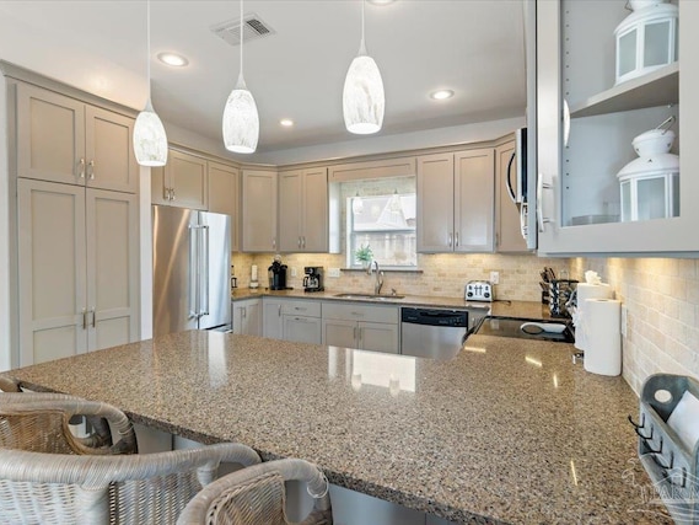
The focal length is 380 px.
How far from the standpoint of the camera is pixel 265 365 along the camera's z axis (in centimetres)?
148

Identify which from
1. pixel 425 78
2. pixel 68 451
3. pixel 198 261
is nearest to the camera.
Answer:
pixel 68 451

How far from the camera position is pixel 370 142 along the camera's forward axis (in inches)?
168

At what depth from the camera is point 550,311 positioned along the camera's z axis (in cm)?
288

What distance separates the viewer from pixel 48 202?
7.43 feet

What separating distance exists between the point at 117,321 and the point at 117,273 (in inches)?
13.4

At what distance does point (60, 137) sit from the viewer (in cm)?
232

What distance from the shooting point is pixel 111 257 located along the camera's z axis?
2638mm

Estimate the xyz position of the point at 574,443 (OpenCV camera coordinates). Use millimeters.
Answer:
(509, 409, 864)

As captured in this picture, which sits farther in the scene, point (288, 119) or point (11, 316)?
point (288, 119)

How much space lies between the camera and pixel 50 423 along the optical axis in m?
0.87

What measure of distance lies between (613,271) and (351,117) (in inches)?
48.2

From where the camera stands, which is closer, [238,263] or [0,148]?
[0,148]

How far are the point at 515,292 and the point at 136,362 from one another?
326cm

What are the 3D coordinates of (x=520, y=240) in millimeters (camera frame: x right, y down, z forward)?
(1479, -192, 3302)

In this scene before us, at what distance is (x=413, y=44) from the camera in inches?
94.2

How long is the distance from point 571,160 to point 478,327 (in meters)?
1.75

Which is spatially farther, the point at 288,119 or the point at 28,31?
the point at 288,119

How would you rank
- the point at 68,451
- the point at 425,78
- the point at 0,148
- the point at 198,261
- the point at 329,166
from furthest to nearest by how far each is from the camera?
the point at 329,166
the point at 198,261
the point at 425,78
the point at 0,148
the point at 68,451

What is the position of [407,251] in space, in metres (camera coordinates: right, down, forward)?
(0.65, -0.13, 4.32)

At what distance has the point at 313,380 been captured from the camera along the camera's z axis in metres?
1.30

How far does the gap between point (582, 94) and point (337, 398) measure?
1.02m

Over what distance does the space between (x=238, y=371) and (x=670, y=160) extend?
1.34 meters
